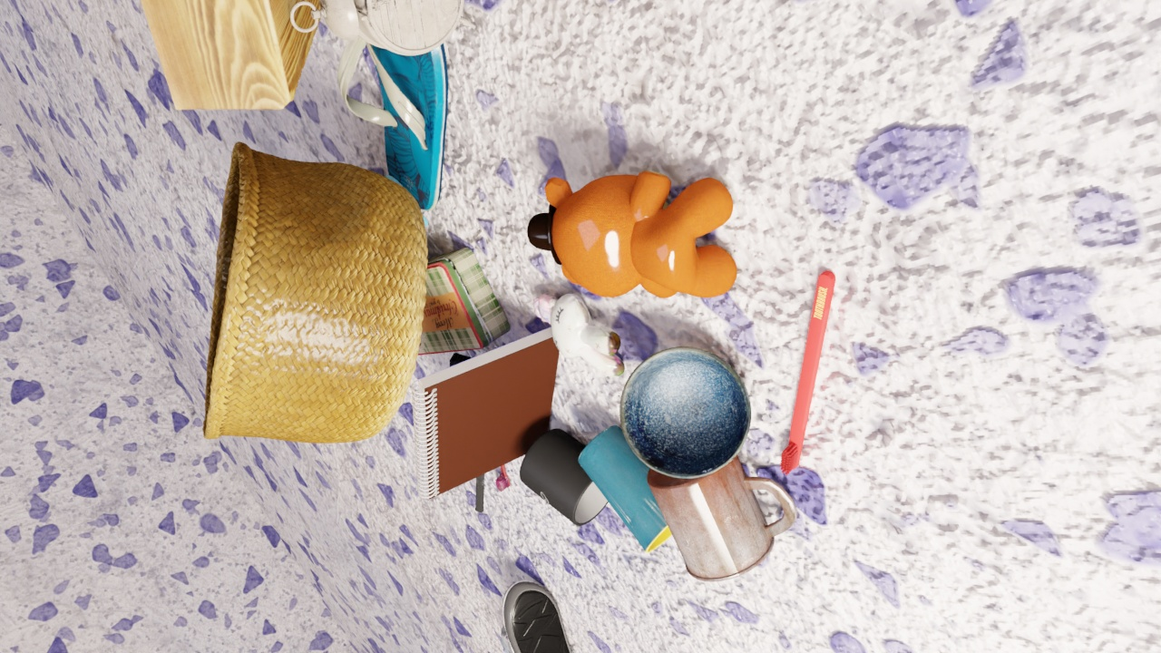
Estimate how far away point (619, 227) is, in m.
0.625
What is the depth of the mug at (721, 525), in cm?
77.7
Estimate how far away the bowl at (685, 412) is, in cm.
74.3
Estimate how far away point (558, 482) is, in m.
0.939
